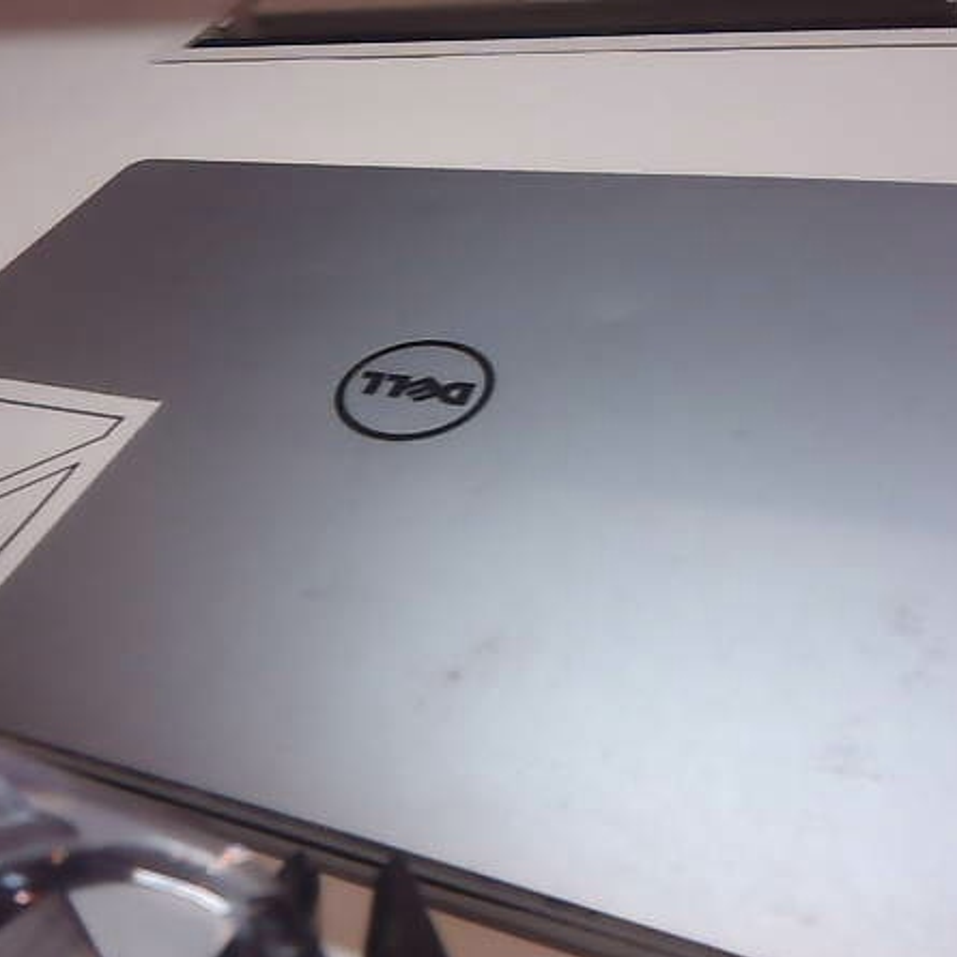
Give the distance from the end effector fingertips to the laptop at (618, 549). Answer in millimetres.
112
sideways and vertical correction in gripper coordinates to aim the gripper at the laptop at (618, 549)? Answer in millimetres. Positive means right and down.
[42, 26]
